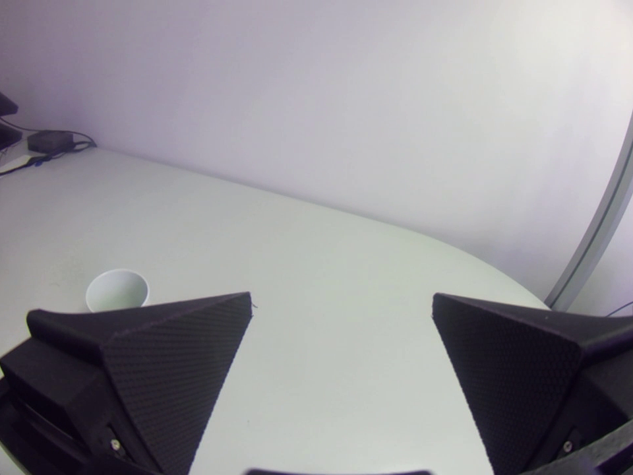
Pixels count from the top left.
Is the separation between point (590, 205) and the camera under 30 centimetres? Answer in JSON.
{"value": false}

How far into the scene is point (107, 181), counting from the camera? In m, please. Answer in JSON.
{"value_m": 0.68}

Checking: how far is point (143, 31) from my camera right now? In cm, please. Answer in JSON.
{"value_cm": 66}

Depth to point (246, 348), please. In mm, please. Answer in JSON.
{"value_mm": 380}

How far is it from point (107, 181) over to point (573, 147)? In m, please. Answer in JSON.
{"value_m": 1.29}

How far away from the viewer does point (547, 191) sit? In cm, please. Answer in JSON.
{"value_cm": 65}

